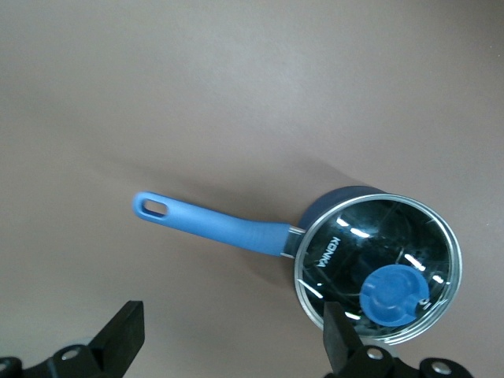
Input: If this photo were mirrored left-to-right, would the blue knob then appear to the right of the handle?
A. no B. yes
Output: A.
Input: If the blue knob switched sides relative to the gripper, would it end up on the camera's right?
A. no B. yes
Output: A.
